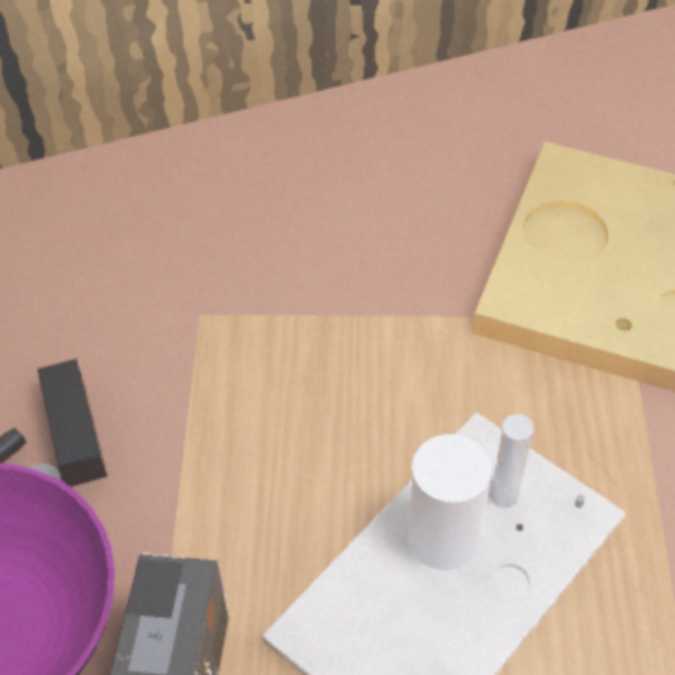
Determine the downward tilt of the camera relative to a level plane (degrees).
52
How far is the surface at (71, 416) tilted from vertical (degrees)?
90
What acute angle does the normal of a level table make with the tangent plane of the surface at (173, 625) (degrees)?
90
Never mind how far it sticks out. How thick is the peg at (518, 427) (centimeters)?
1.5
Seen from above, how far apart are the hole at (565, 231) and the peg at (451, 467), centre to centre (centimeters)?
22.3
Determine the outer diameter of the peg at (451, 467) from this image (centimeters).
3.7
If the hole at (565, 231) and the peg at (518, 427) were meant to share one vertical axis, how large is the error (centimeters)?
18.9
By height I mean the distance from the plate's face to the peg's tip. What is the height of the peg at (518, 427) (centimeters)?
6.6
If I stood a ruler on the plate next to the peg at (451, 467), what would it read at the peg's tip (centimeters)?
6.9
